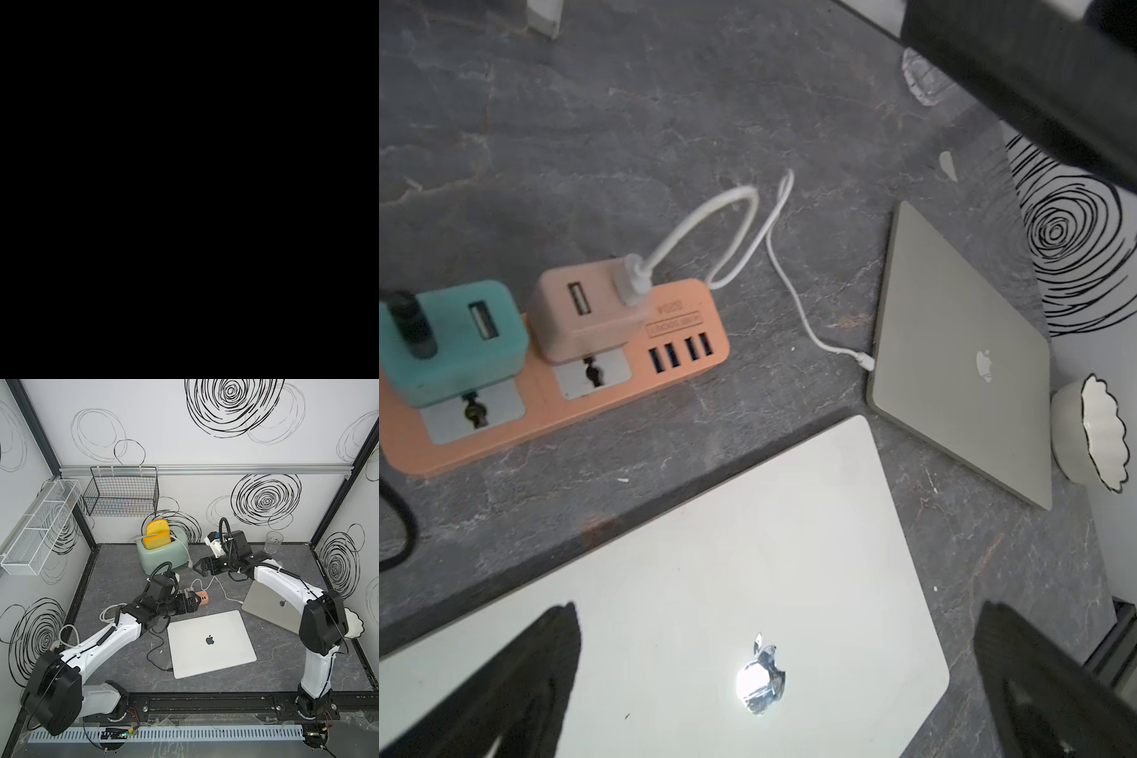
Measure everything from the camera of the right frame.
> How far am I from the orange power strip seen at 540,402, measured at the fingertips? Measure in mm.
Roughly 144 millimetres.
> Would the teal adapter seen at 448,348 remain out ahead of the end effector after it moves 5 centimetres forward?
Yes.
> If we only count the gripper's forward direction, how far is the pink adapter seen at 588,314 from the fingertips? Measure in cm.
Roughly 9.3 centimetres.
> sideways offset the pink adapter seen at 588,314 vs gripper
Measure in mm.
Left 71 millimetres.
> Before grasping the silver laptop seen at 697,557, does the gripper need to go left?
Yes.
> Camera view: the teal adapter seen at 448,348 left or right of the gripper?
Left.
